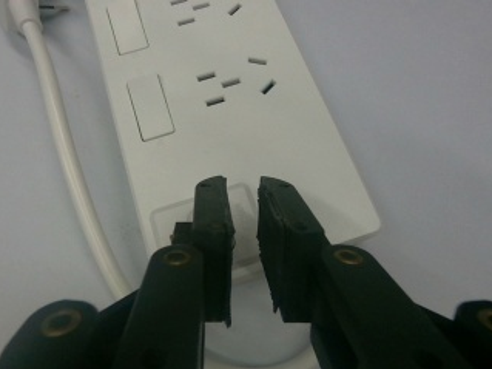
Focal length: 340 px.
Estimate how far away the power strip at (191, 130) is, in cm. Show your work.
Physical span ≈ 8.2 cm
Edge pixels: (122, 148), (321, 98)
Span in the image = √((321 − 122)² + (148 − 98)²) = 205 px
Depth = focal length × physical span / span in the image = 340 × 8.2 / 205 = 13.6 cm
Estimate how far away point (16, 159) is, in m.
0.16
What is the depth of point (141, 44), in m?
0.15
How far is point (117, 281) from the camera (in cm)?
12.7
